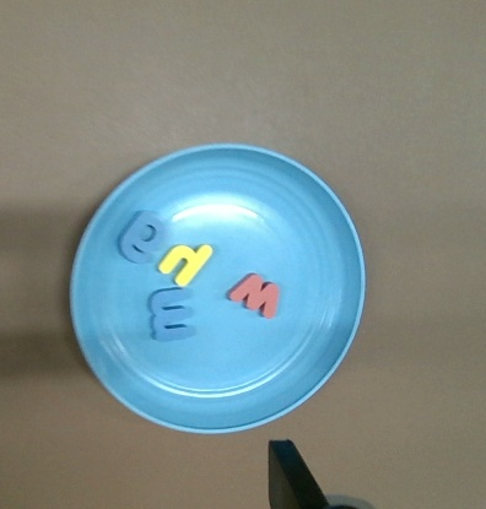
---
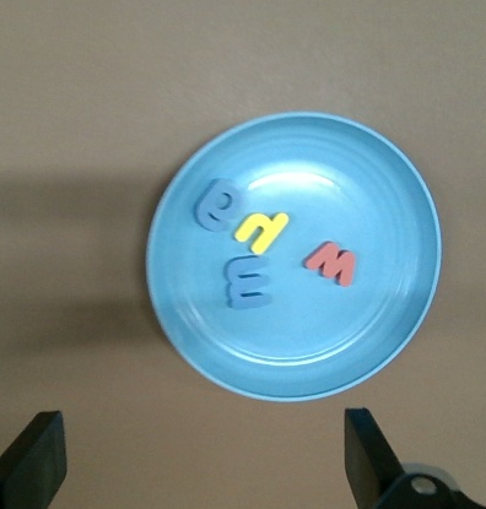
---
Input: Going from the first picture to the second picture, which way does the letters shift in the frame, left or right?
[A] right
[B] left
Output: [A] right
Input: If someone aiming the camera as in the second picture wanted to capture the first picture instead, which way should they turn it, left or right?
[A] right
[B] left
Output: [A] right
